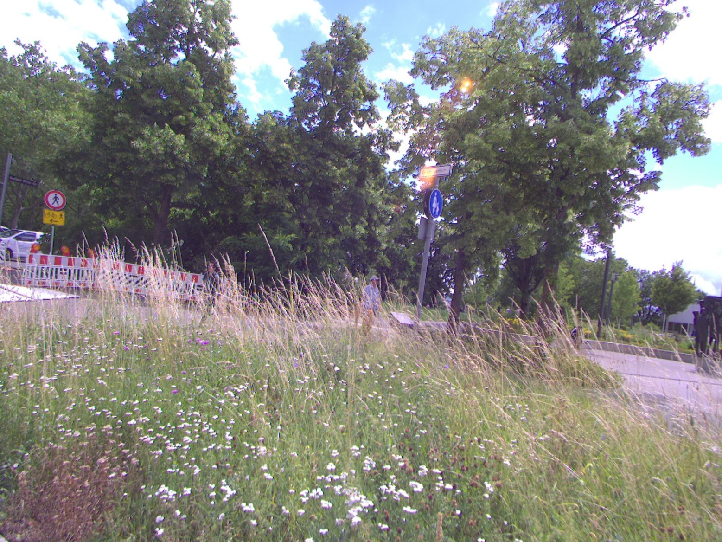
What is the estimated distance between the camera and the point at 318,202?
726 inches

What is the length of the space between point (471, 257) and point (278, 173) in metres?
7.96

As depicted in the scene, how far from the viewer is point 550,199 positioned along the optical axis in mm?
11485

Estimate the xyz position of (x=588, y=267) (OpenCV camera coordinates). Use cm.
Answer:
(3626, -58, 7306)

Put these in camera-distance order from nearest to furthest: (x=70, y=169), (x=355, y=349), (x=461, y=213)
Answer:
(x=355, y=349), (x=461, y=213), (x=70, y=169)

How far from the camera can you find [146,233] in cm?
1939

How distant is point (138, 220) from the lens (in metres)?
20.6

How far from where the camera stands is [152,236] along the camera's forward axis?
19289 millimetres

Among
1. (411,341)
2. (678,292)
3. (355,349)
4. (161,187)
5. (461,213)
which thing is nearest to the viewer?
(355,349)

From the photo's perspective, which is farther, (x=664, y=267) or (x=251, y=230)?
(x=664, y=267)

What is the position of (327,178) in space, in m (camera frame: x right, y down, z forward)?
(-1.35, -3.52, 18.22)

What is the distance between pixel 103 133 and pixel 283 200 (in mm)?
7032

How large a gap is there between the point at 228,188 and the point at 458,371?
13.7m

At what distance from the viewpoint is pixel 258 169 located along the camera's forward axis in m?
16.9

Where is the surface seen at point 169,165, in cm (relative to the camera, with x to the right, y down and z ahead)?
(-622, -328, 1492)

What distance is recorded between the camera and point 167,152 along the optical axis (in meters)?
15.0

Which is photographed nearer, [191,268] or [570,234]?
[570,234]

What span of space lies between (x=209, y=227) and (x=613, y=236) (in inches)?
623

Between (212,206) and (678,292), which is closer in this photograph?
(212,206)

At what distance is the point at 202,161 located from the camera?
16505 millimetres

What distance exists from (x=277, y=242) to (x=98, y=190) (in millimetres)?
10425

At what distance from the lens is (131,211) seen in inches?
738

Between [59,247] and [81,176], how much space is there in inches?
179
